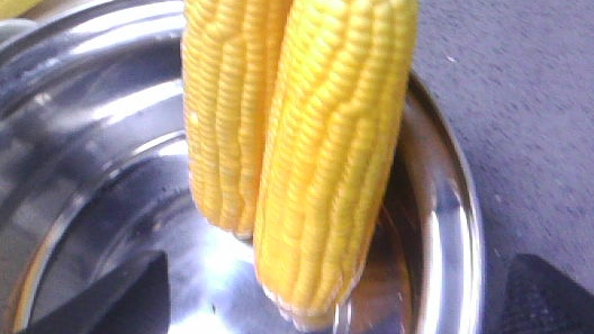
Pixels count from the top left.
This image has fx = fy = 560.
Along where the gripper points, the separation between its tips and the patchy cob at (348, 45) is 7 cm.
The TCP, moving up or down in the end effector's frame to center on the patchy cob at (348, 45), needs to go 4 cm up.
